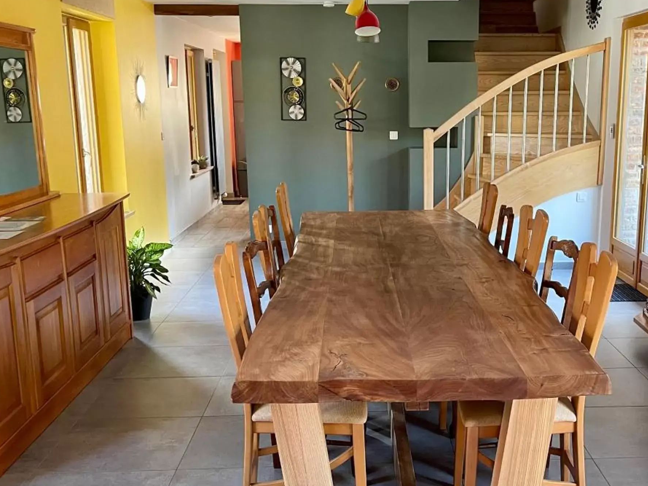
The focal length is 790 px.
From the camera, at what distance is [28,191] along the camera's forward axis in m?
4.71

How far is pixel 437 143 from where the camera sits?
319 inches

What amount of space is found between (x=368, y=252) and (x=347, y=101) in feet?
12.9

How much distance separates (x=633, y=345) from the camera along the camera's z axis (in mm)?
4693

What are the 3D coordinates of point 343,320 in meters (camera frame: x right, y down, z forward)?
(0.07, 0.27, 2.77)

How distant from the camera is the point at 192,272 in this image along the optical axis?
7093 mm

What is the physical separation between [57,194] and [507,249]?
277cm

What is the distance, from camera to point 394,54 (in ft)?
27.0

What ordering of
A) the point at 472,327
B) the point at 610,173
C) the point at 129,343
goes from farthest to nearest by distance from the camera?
1. the point at 610,173
2. the point at 129,343
3. the point at 472,327

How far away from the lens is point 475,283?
10.7 ft

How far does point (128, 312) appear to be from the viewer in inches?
202

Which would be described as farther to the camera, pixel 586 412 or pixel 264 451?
pixel 586 412

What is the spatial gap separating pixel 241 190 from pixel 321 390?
1076 cm

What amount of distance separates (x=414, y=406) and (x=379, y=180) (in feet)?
19.1

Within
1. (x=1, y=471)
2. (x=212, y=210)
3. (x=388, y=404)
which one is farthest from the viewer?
(x=212, y=210)

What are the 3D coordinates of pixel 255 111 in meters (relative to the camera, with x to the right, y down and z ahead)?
(-0.71, -1.37, 8.41)

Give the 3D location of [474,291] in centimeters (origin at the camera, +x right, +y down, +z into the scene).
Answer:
(61, 20, 313)

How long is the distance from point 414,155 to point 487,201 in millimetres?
3098

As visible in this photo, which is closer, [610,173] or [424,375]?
[424,375]

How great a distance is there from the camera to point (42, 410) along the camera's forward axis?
3.70 m

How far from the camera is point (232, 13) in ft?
27.8

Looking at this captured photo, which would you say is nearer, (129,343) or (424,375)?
(424,375)

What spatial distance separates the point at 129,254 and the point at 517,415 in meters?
3.73
